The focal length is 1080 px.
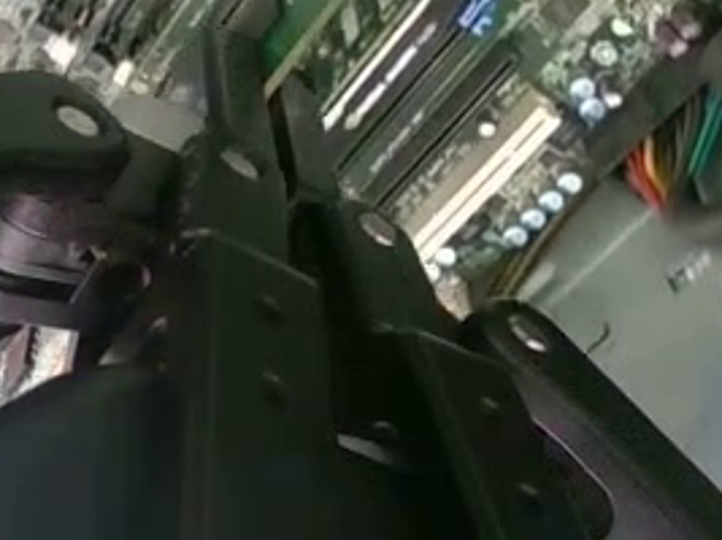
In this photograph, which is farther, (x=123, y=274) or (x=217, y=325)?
(x=123, y=274)

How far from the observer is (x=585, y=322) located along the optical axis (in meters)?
0.363

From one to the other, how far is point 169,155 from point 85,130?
0.016m

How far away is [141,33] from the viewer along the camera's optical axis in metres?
0.336

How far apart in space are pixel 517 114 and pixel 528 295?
0.069 meters

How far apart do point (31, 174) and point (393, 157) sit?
272 mm

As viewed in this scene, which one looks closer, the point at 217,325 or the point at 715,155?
the point at 217,325

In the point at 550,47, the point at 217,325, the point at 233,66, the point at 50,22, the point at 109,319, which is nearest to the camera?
the point at 217,325

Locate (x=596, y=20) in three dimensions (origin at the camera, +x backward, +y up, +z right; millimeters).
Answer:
(-349, 79, 73)

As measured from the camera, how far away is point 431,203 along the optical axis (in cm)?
38.0

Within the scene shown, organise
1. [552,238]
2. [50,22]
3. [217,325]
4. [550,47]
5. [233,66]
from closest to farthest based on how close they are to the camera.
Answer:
[217,325] → [233,66] → [50,22] → [550,47] → [552,238]

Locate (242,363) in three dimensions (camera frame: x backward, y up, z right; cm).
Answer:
(-8.8, -0.7, -1.0)

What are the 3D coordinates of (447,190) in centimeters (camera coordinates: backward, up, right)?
(-37.6, 2.8, 2.8)

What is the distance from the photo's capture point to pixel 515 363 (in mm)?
125

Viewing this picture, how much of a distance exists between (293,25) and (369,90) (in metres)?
0.121

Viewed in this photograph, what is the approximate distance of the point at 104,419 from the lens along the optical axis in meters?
0.084

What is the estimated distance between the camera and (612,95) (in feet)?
1.159

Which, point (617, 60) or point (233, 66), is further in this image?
point (617, 60)

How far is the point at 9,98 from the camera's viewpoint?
0.109 meters

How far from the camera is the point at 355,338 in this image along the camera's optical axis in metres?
0.116

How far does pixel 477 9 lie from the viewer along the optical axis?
0.327 m

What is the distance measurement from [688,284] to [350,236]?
22.5 centimetres
